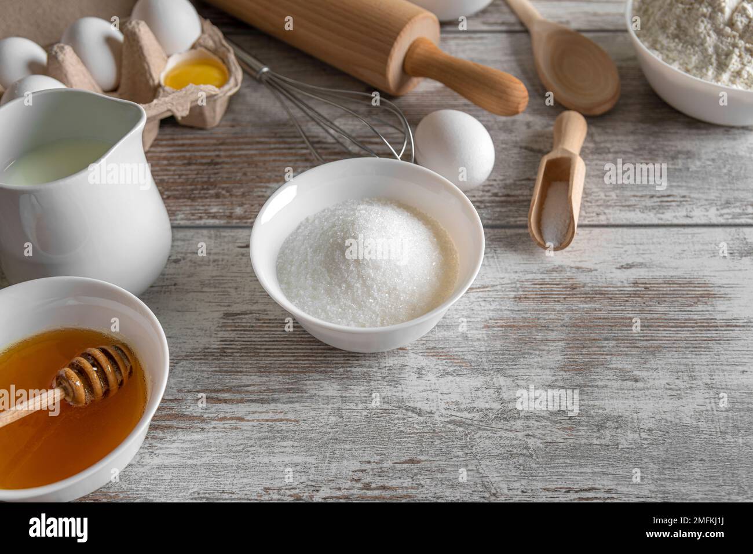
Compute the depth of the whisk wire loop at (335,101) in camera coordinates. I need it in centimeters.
68.5 centimeters
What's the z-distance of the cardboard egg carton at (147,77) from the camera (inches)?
24.7 inches
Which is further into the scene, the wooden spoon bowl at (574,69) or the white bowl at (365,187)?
the wooden spoon bowl
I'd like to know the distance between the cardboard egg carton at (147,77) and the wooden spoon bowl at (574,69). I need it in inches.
11.4 inches
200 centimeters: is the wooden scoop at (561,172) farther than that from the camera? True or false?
false
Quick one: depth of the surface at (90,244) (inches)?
20.8 inches
